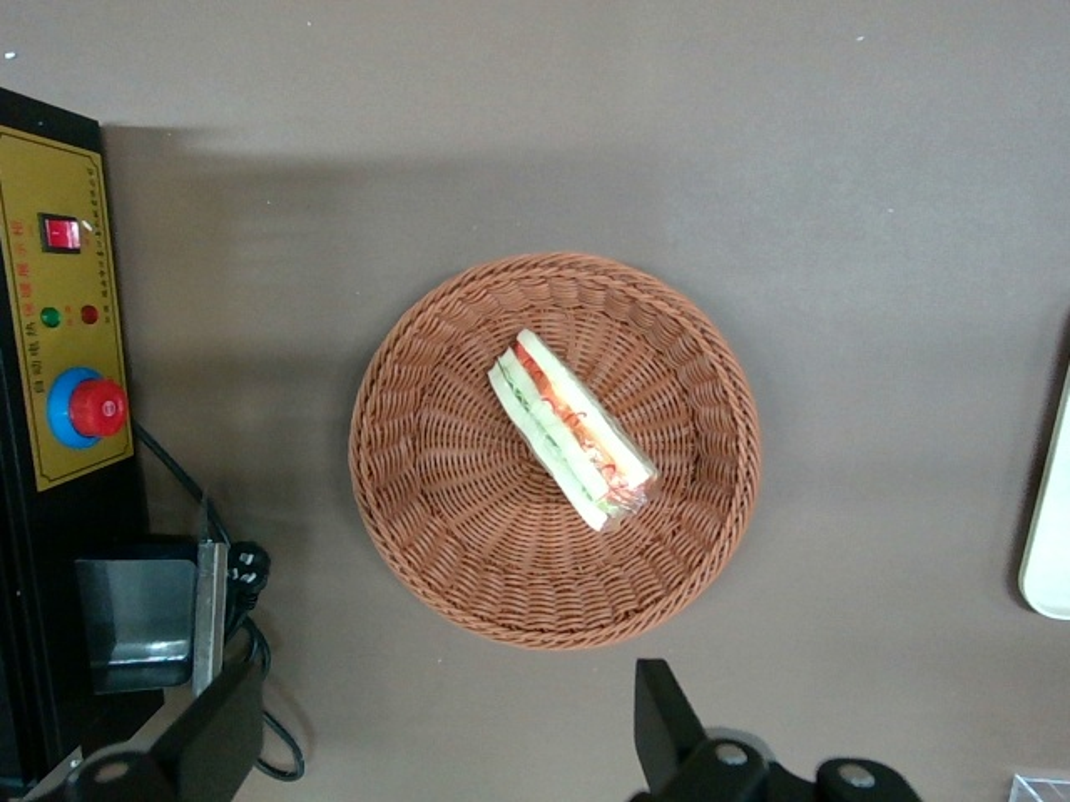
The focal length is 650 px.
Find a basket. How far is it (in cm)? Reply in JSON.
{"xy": [470, 522], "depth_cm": 51.9}
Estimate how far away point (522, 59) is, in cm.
46.7
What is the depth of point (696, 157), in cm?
47.3
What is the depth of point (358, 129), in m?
0.481
